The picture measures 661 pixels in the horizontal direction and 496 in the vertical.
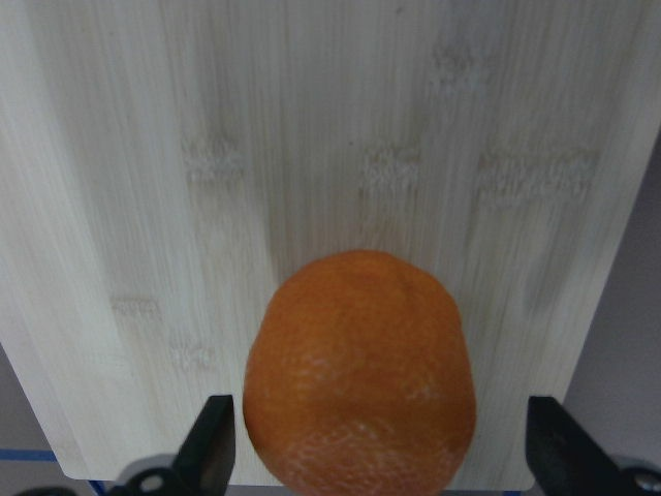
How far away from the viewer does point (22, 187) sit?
6.22 inches

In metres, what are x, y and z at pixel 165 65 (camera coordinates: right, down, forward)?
(-0.048, -0.050, 0.134)

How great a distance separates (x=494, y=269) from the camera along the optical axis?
0.169 m

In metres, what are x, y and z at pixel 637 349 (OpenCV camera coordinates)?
(0.125, 0.043, 0.202)

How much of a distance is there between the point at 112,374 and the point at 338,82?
6.23 inches

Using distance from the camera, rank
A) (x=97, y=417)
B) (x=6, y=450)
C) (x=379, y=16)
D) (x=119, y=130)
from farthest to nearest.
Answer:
(x=6, y=450), (x=97, y=417), (x=119, y=130), (x=379, y=16)

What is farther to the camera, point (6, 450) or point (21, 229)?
point (6, 450)

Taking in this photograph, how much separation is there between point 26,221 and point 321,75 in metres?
0.114

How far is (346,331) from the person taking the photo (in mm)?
132

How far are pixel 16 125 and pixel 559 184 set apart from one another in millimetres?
167

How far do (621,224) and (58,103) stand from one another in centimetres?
17.9

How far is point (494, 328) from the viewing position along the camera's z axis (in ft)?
0.605

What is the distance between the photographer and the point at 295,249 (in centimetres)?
16.7

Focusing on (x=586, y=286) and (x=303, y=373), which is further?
(x=586, y=286)

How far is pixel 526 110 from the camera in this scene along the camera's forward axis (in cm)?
13.7

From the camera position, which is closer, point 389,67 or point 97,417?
point 389,67

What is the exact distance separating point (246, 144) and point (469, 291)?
0.093 meters

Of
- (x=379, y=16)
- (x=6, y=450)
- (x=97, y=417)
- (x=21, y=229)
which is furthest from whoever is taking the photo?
(x=6, y=450)

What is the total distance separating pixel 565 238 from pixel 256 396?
0.365 feet

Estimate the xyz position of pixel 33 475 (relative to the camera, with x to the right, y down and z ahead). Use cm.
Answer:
(-17.6, 13.2, 27.6)

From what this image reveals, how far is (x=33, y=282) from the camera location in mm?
181

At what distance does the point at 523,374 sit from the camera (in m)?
0.199

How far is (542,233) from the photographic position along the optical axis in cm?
16.0
